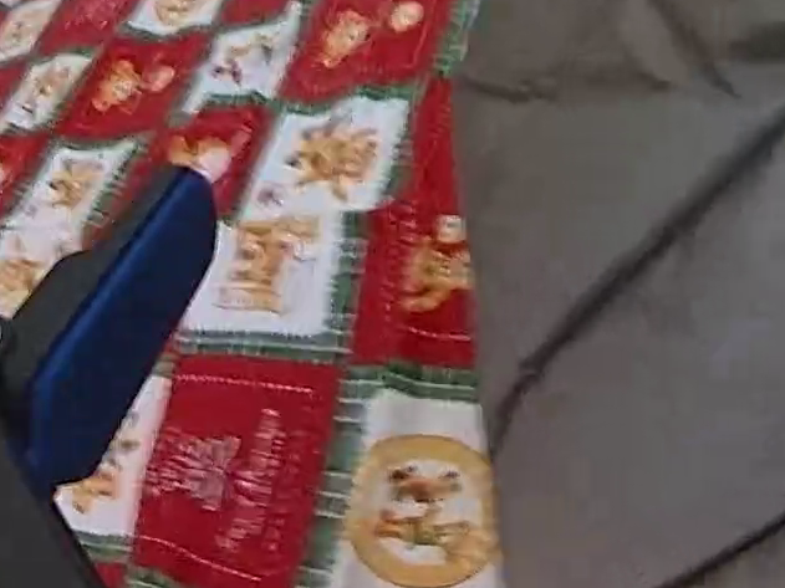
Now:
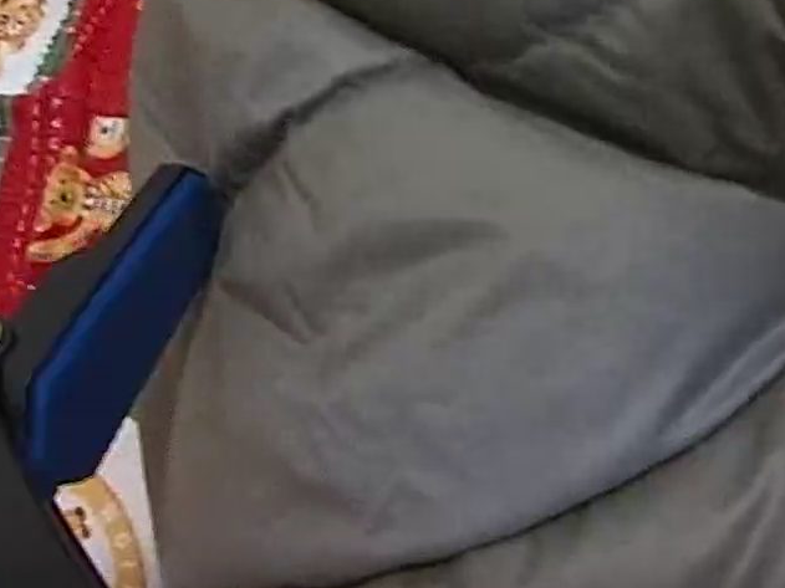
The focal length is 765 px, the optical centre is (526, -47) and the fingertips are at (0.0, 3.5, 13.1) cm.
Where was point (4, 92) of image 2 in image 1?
[355, 209]
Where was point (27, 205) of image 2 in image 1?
[392, 281]
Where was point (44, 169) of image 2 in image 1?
[404, 256]
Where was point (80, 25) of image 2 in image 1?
[415, 159]
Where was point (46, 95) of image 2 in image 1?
[398, 207]
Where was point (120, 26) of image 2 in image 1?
[443, 156]
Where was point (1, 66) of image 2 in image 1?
[346, 192]
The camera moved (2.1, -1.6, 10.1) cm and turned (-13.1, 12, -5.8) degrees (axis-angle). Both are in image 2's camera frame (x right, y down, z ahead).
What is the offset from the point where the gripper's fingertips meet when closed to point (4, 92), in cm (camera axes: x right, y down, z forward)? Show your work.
In image 1: (355, 209)
Lens distortion: too large to triangulate
Depth by eye ≈ 19.6 cm
Right of the camera ≈ -16.4 cm
Down from the camera ≈ 4.4 cm
Offset = (right, down, depth) - fingertips = (-16.4, 4.4, 19.6) - (0.0, 3.5, 13.1) = (-16.4, 0.9, 6.5) cm
Between the fingers? no
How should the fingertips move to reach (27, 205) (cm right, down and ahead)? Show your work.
In image 1: (392, 281)
Lens distortion: too large to triangulate
Depth by eye ≈ 16.8 cm
Right of the camera ≈ -13.6 cm
Down from the camera ≈ 6.9 cm
Offset = (right, down, depth) - fingertips = (-13.6, 6.9, 16.8) - (0.0, 3.5, 13.1) = (-13.6, 3.4, 3.7) cm
Between the fingers? no
